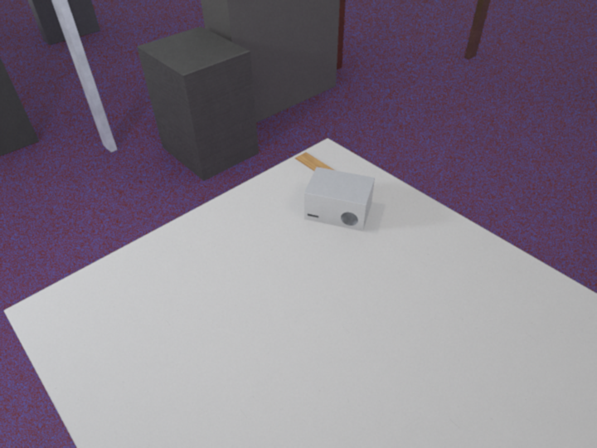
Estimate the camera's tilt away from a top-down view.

47°

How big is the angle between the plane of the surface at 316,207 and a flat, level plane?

90°

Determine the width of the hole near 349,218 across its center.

0.03 m

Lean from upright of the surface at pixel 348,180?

90°

